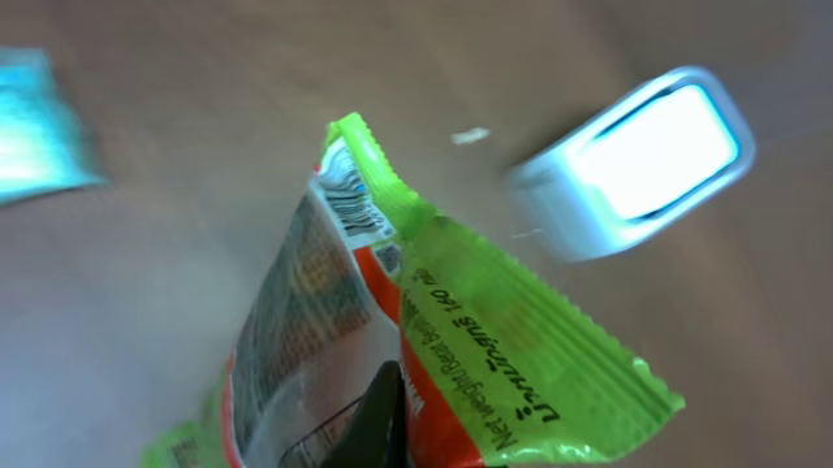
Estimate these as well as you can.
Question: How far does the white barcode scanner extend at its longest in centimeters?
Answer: 16.7 cm

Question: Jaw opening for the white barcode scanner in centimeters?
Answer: 9.5 cm

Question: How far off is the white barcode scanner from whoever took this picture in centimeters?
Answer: 29.8 cm

